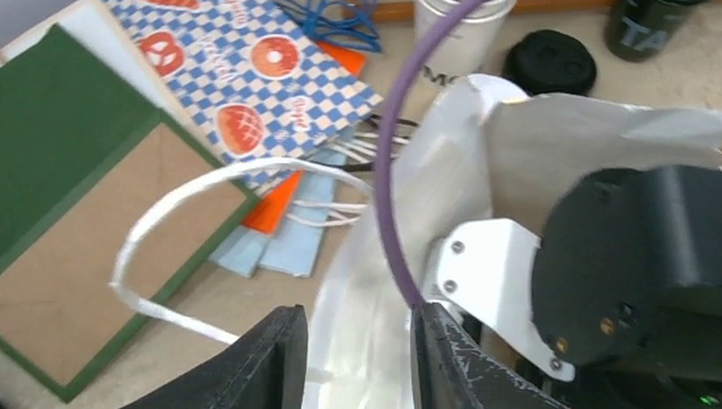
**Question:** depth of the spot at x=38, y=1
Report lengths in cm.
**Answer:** Roughly 56.6 centimeters

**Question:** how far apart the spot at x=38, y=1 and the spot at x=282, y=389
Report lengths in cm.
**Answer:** Roughly 58.9 centimeters

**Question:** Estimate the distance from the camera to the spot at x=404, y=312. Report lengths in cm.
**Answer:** Roughly 24.2 centimeters

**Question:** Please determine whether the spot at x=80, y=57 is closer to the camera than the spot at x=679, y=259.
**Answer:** No

